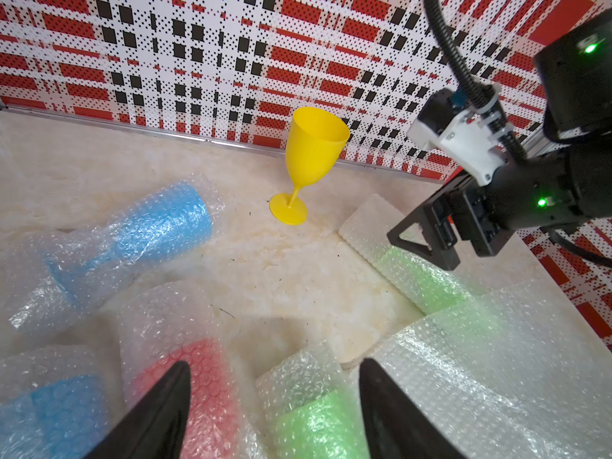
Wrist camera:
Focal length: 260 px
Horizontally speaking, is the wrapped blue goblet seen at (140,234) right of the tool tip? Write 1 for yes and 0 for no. 0
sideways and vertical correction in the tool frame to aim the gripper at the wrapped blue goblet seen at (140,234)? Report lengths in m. left 0.152, then down 0.053
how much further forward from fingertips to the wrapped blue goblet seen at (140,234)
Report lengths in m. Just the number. 0.199
